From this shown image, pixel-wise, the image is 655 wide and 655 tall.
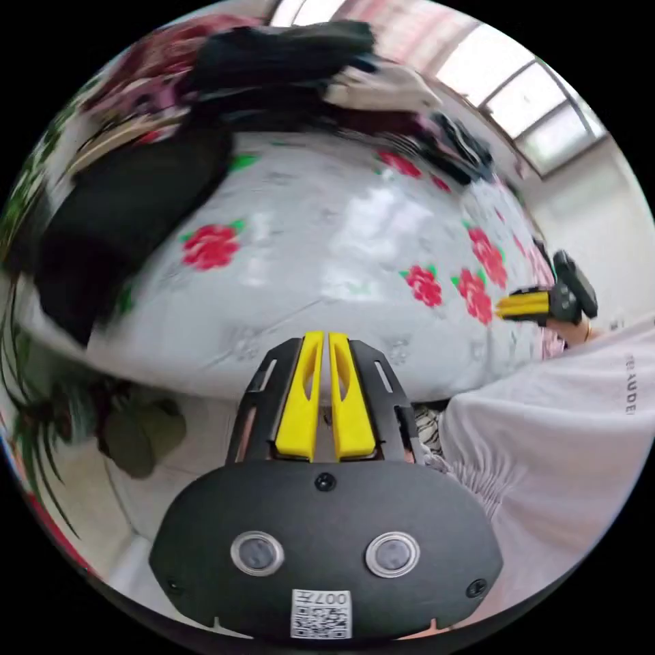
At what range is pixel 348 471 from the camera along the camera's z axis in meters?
0.049
